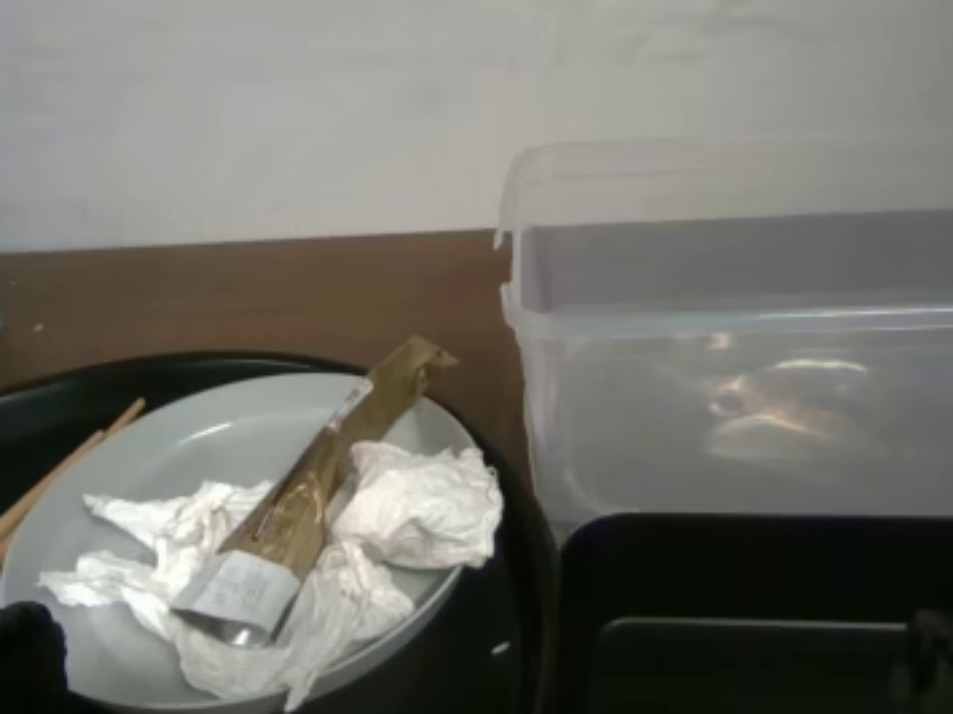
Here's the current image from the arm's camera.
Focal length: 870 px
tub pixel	<911, 363>
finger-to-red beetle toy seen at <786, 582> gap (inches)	no red beetle toy in this image
